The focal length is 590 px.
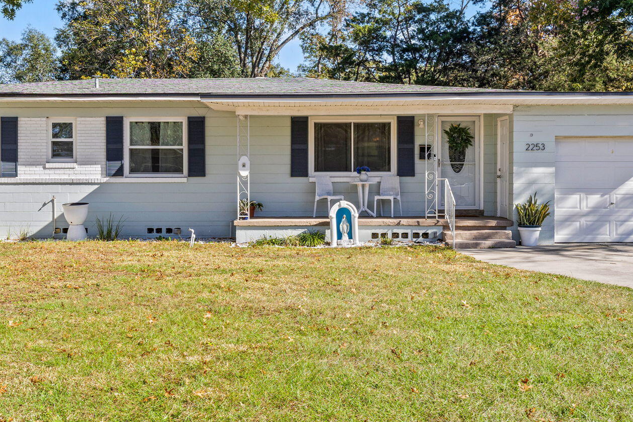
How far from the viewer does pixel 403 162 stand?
12.4 meters

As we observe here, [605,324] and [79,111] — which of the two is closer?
[605,324]

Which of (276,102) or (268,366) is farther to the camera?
(276,102)

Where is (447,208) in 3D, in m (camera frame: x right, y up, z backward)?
(2.52, 0.05, -11.58)

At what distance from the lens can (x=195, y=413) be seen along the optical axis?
10.9ft

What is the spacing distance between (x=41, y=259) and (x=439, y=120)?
8.05 meters

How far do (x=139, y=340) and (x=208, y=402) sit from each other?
1.40m

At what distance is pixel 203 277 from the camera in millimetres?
7469

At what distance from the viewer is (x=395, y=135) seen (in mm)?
12369

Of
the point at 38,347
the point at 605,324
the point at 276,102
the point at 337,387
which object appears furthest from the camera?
the point at 276,102

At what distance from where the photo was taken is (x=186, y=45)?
24.5m

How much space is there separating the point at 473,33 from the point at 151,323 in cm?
2283

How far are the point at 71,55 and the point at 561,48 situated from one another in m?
19.9

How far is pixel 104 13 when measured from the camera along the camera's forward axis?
23.5 m

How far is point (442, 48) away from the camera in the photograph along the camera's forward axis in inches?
982

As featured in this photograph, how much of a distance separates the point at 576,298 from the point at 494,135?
662 cm

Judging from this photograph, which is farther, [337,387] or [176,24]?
[176,24]

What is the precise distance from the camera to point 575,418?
3419 mm

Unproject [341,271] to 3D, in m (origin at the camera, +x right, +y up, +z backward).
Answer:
(0.34, -0.82, -8.12)

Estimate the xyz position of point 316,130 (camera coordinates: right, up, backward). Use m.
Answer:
(-0.02, 1.70, -12.37)

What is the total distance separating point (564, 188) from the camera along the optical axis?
38.9ft

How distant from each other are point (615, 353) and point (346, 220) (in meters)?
6.82

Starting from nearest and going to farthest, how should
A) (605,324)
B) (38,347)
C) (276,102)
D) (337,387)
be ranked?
(337,387) → (38,347) → (605,324) → (276,102)
